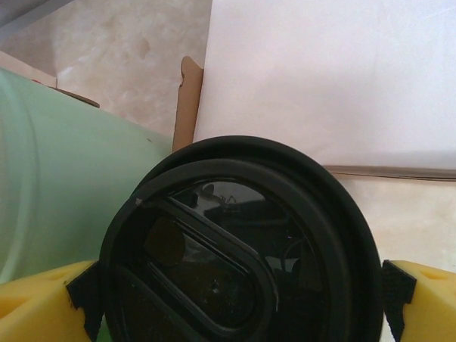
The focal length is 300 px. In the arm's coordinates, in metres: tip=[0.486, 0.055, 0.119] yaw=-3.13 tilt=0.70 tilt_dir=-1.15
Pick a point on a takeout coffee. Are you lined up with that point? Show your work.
Takeout coffee: at (235, 244)
Going straight down, the gripper lands at: (244, 276)
Error right in the image ≈ 0.003 m
Error up in the image ≈ 0.011 m
Image right, in the arm's axes = (cos(yaw), sin(yaw)) = (cos(-3.13), sin(-3.13)) = (-1.000, -0.012)
Image up, in the arm's axes = (-sin(yaw), cos(yaw)) = (0.012, -1.000)
Move = error right × image right + error up × image up = 0.003 × (-1.000, -0.012) + 0.011 × (0.012, -1.000) = (-0.003, -0.011) m
Goal = tip + move = (0.486, 0.055) + (-0.003, -0.011) = (0.483, 0.044) m
Length of the move = √((-0.003)² + (-0.011)²) = 0.011 m
Lined up (within 0.02 m)? 0.011 < 0.02, so yes
